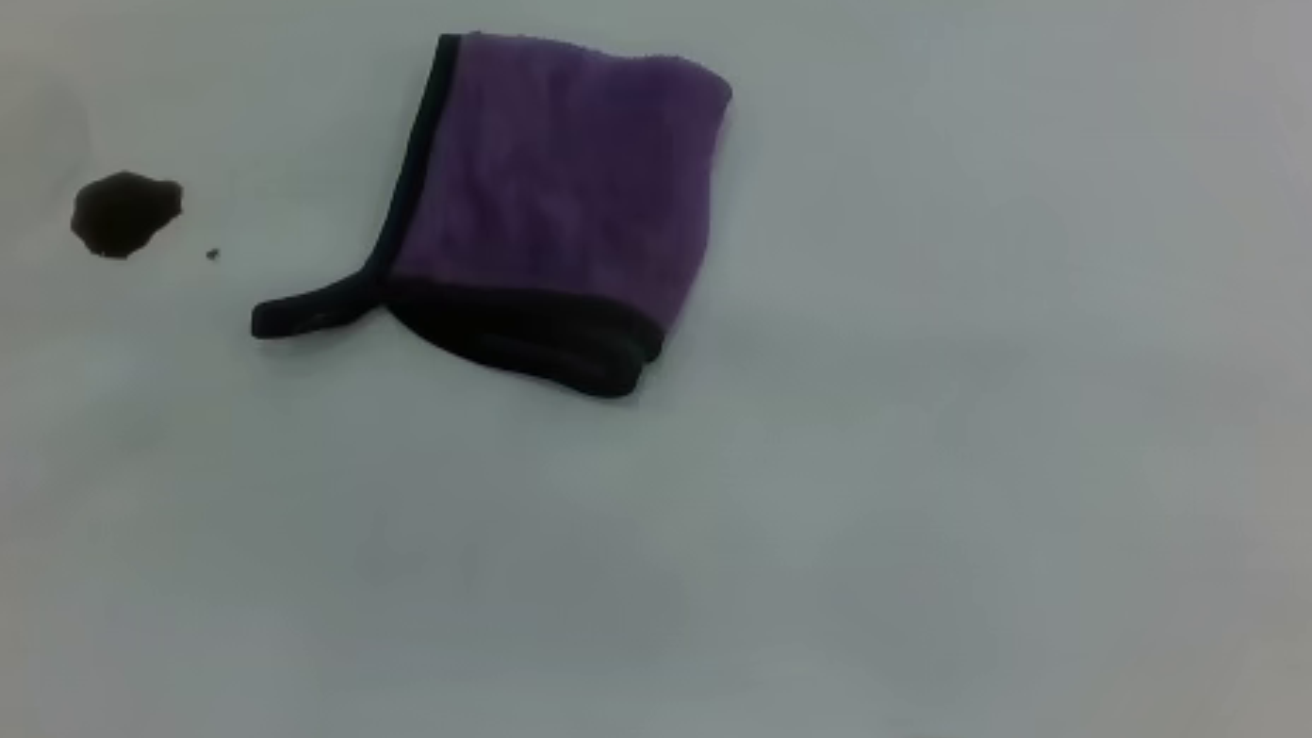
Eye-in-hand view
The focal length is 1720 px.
Operator: the stain how wide
Roughly is fine.
Robot: Approx. 4 centimeters.
Operator: What is the depth value of the rag? Roughly is fine.
Robot: Approx. 58 centimeters.
Operator: Please report the distance between the lens and the stain. Roughly is fine.
Robot: Approx. 61 centimeters.
